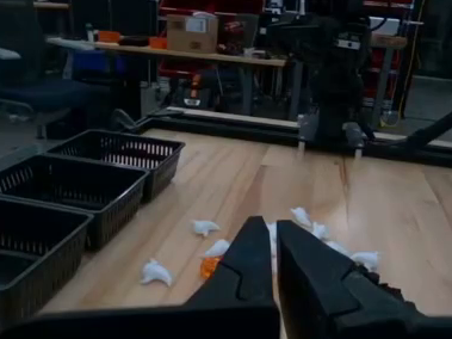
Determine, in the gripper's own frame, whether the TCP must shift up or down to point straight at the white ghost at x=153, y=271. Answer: down
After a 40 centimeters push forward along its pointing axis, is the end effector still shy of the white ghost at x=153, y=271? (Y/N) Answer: N
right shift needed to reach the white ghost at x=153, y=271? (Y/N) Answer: N
